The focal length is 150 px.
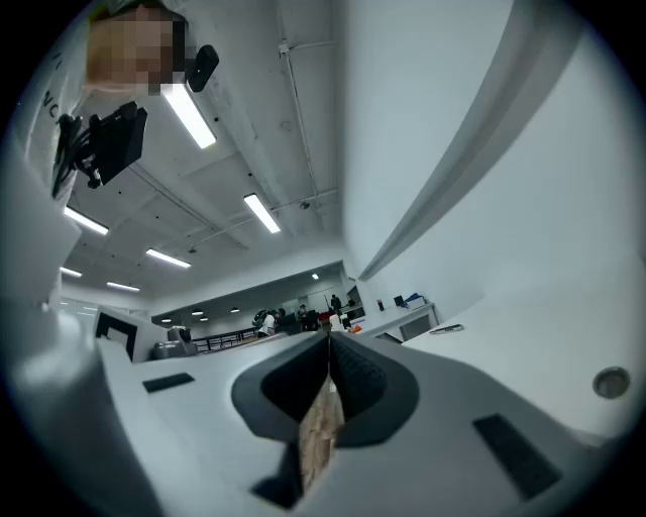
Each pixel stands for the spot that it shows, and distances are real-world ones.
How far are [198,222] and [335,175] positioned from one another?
336.0 cm

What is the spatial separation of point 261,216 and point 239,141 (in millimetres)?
1334

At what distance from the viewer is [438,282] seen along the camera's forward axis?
107.9 cm

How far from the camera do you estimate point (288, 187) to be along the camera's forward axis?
2.83m

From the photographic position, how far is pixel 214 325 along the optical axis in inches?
179.53

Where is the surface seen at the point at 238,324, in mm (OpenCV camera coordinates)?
(-3117, 2418, 4637)

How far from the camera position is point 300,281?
5.10 m

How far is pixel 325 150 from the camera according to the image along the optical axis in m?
2.15

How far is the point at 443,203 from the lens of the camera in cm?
82.3

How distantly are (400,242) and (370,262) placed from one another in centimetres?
81.2

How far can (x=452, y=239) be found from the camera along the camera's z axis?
83.4 centimetres

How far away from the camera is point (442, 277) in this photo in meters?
1.02

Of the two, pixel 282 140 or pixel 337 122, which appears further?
pixel 282 140

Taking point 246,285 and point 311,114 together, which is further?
point 246,285

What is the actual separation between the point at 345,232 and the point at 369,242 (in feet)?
5.19

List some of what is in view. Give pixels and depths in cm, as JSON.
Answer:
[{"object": "knife", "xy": [445, 329], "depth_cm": 53.4}]

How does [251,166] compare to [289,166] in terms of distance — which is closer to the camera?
[251,166]

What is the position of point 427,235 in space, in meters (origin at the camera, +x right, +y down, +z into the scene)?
(0.806, -0.163, 1.091)
